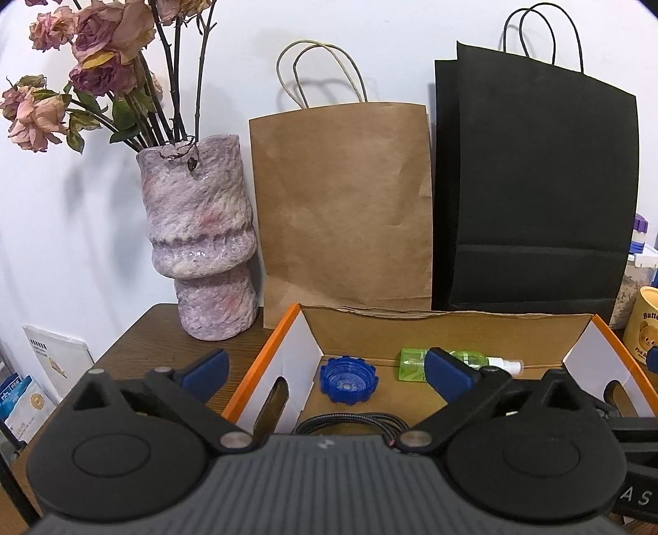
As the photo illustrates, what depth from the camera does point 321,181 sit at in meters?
0.321

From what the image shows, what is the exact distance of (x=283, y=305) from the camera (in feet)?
1.241

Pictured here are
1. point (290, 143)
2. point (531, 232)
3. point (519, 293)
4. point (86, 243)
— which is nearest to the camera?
point (531, 232)

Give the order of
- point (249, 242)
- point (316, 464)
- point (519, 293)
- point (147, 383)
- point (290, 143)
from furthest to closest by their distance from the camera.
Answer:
1. point (249, 242)
2. point (290, 143)
3. point (519, 293)
4. point (147, 383)
5. point (316, 464)

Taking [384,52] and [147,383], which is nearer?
[147,383]

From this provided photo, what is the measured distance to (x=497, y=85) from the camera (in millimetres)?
213

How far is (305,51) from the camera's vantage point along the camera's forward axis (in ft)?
0.934

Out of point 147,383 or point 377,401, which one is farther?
point 377,401

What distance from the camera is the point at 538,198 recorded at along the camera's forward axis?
246mm

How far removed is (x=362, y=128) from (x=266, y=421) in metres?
0.286

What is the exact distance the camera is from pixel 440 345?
289mm

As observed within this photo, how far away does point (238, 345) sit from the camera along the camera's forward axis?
1.166 feet

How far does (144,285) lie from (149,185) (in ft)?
0.918

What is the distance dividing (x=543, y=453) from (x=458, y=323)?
244mm

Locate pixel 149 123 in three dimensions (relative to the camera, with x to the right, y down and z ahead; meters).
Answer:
(-0.189, -0.161, 0.258)

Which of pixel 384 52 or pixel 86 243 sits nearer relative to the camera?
pixel 384 52

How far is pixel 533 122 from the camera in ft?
0.719

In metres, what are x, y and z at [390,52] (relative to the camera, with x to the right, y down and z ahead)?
(0.077, -0.272, 0.298)

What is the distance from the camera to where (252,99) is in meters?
0.343

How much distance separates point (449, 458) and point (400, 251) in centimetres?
28.6

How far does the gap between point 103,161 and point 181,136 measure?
10.96 inches

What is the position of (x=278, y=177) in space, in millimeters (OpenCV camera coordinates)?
(-56, -111, 337)

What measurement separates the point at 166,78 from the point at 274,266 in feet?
1.071
